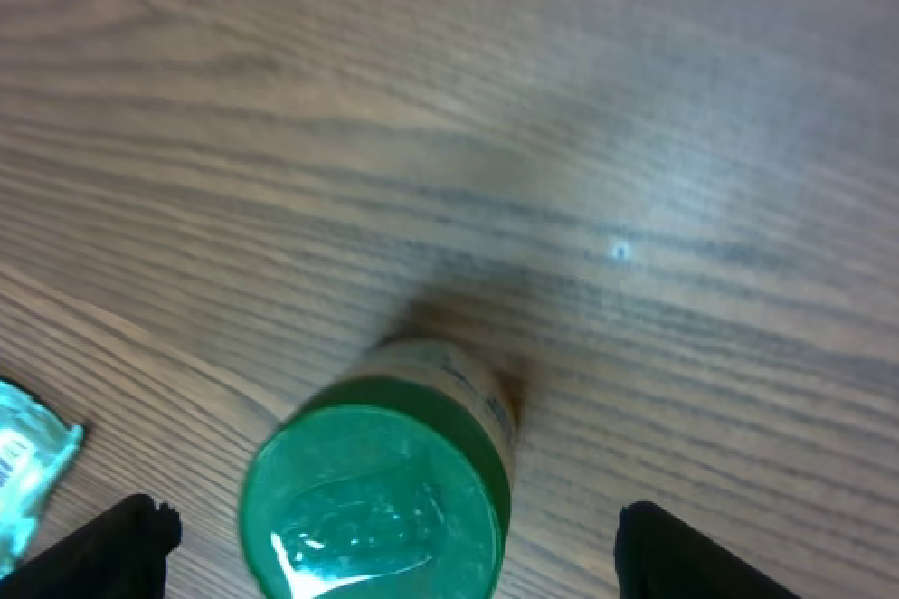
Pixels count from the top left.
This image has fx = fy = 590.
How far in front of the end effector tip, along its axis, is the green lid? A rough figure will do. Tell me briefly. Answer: About 3 cm, forward only.
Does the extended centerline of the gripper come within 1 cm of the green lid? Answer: Nope.
